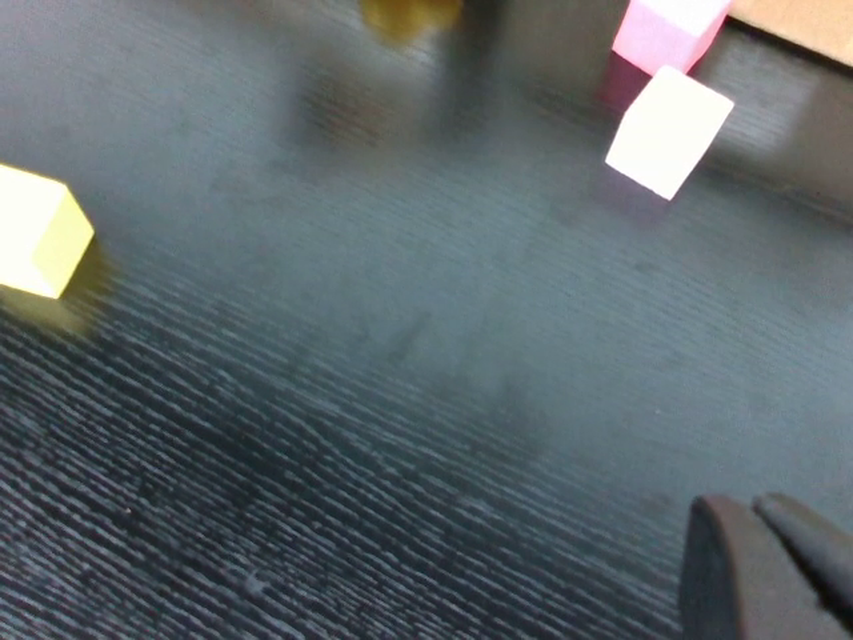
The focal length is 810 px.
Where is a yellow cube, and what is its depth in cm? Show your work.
Location: (36, 234)
Edge pixels: (47, 178), (47, 296)
Size in pixels = 296 - 178 = 118 px
True size: about 4.8 cm
Depth = focal length * true size / size in pixels = 810 * 4.8 / 118 = 32.9 cm
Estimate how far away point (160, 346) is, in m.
0.33
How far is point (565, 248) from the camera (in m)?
0.37
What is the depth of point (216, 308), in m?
0.34
